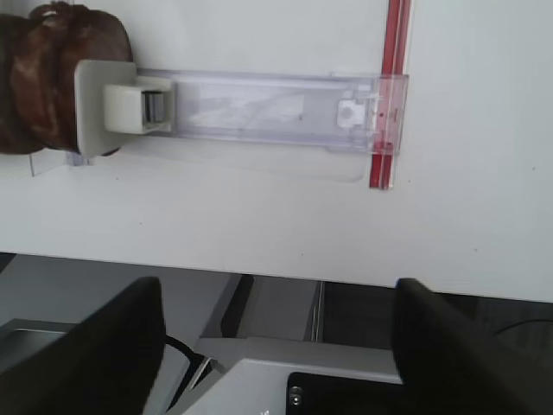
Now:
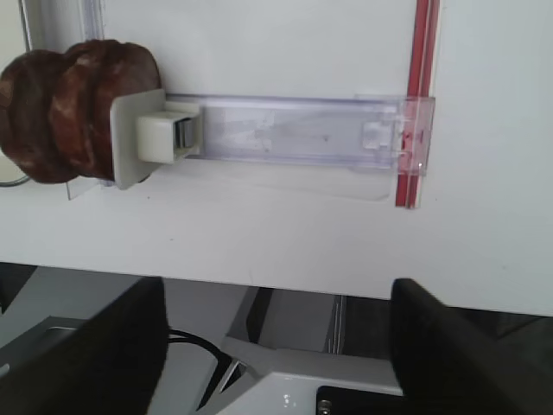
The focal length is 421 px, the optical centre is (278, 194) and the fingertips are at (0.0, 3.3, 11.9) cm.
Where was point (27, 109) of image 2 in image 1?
out of view
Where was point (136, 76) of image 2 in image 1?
[106, 43]
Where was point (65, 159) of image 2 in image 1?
[27, 126]
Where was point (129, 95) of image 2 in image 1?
[96, 60]
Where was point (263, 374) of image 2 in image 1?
[233, 364]
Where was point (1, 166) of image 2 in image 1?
out of view
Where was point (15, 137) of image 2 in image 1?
out of view
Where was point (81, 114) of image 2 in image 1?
[45, 76]
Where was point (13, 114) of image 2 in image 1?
out of view
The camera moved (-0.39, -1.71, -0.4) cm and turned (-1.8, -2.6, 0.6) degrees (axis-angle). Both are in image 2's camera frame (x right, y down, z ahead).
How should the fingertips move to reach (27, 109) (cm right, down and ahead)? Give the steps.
Same point in image 1: out of view, so can't triangulate
Estimated depth ≈ 17.0 cm
Right of the camera = (x - centre x) × depth / focal length = (27 - 278) × 17.0 / 421 = -10.1 cm
Down from the camera = (y - centre y) × depth / focal length = (109 - 194) × 17.0 / 421 = -3.4 cm
Offset = (right, down, depth) - fingertips = (-10.1, -3.4, 17.0) - (0.0, 3.3, 11.9) = (-10.1, -6.7, 5.1) cm
Would the fingertips close on that exact spot? no
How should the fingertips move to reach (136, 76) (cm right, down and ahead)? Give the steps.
Same point in image 1: (106, 43)
Lens distortion: small
With the camera's turn undone = (106, 43) rotated by (1.8, 2.6, -0.6) degrees = (124, 32)
Shift in y = 32 - 76 = -44 px
Pixels from centre = 32 - 194 = -162 px
Depth = (focal length × move down - pixels from centre × move ahead) / shift = (421 × (-1.71) - (-162) × (-0.4)) / (-44) = (-719.91 - 64.8) / (-44) = -784.71 / (-44) = 17.8 cm
Right of the camera = (x - centre x) × depth / focal length = (136 - 278) × 17.8 / 421 = -6.0 cm
Down from the camera = (y - centre y) × depth / focal length = (76 - 194) × 17.8 / 421 = -5.0 cm
Offset = (right, down, depth) - fingertips = (-6.0, -5.0, 17.8) - (0.0, 3.3, 11.9) = (-6.0, -8.3, 5.9) cm
Would the fingertips close on that exact spot? no
